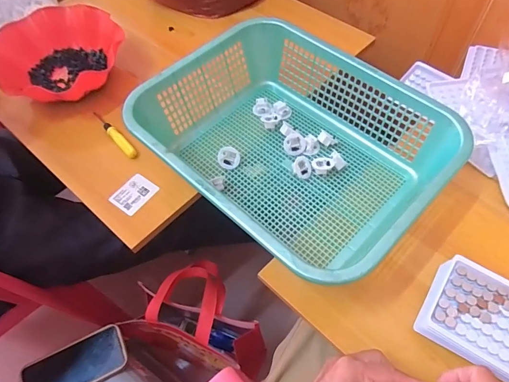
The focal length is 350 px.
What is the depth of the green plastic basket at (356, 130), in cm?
48.4
